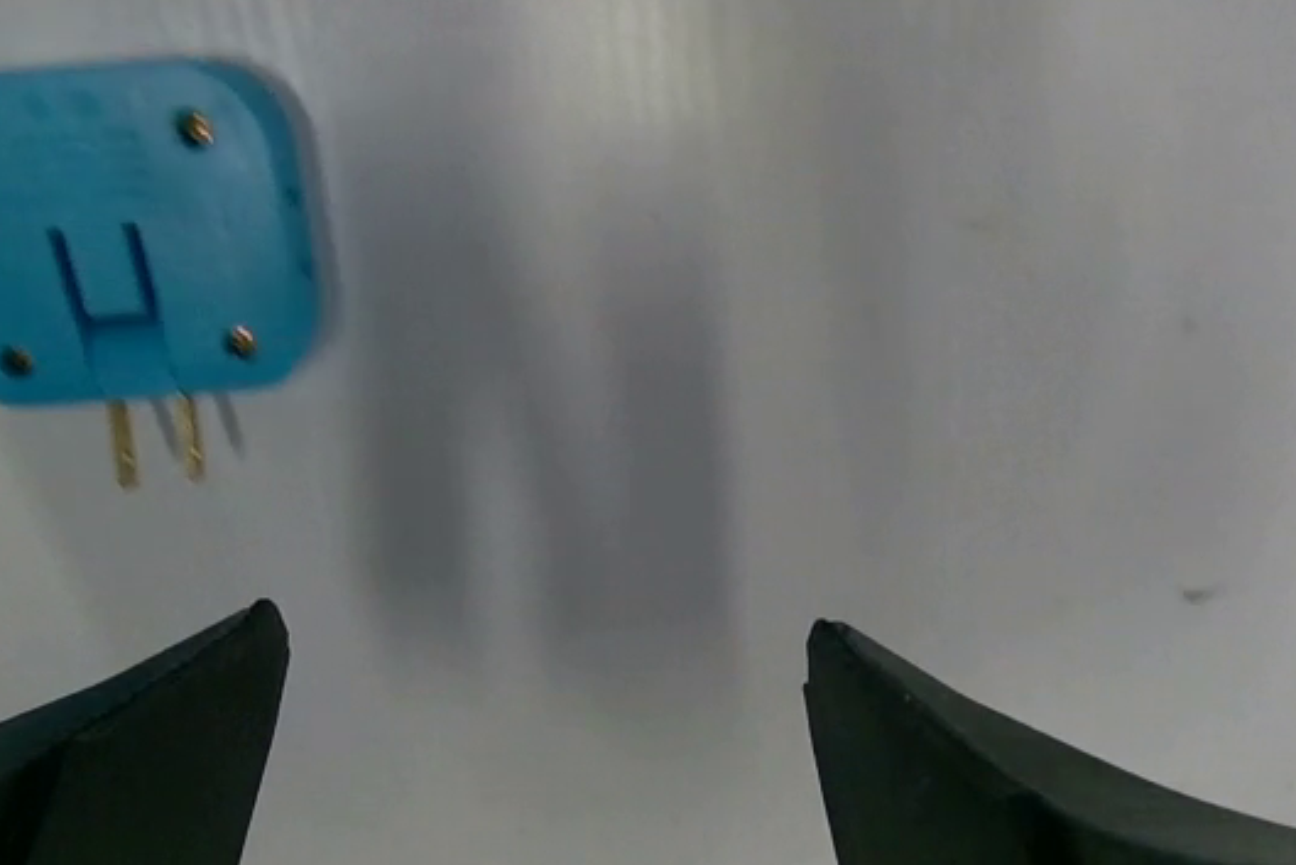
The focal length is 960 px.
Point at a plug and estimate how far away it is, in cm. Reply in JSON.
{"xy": [104, 229], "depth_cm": 15.8}
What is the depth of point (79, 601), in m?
0.209
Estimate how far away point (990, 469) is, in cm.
20.9
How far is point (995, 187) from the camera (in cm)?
18.2
